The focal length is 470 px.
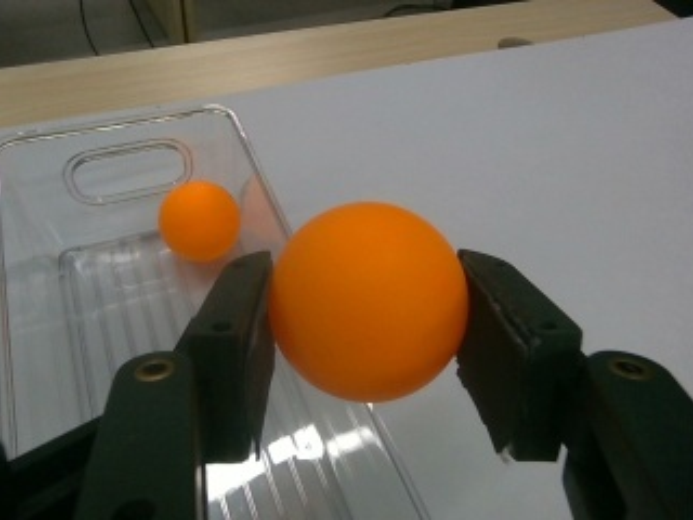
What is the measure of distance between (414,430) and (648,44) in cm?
46.2

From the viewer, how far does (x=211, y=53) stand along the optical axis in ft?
1.28

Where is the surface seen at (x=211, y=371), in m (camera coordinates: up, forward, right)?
(-0.017, 0.070, -0.021)

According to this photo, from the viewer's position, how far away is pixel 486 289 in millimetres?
81

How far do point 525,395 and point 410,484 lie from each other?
15.0cm

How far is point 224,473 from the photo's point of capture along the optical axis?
7.51 inches

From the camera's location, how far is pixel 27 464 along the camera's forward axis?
57 millimetres

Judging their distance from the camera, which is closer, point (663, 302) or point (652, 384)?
point (652, 384)

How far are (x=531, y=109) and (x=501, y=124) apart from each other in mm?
38

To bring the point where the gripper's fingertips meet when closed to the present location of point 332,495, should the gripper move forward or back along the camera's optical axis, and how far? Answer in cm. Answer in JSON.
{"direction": "forward", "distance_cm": 7.9}

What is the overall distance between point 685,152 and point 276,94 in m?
0.32

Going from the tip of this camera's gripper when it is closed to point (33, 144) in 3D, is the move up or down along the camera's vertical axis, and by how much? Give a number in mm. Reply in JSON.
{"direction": "up", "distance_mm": 55}

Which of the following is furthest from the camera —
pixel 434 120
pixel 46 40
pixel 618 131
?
pixel 46 40

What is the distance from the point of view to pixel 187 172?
23.2 cm

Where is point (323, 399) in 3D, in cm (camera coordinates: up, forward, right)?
(-6.4, 21.5, -1.1)

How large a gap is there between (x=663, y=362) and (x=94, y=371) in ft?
0.95

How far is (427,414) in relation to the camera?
0.22 meters

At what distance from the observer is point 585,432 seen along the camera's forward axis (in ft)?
0.22

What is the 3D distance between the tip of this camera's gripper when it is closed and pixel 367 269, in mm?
43

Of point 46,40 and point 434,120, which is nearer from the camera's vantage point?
point 434,120

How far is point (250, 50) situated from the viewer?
400 mm

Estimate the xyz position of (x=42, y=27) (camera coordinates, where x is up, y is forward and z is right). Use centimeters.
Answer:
(71.9, 138.6, -94.0)

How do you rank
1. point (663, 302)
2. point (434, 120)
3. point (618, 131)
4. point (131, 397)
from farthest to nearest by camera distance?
point (618, 131) > point (434, 120) > point (663, 302) > point (131, 397)

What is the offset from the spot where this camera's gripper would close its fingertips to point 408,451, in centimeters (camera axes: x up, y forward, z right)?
(-7.7, 9.5, 2.4)

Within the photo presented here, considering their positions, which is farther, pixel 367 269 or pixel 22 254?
pixel 22 254

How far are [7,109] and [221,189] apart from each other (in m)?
0.21

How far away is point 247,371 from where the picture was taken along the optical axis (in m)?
0.07
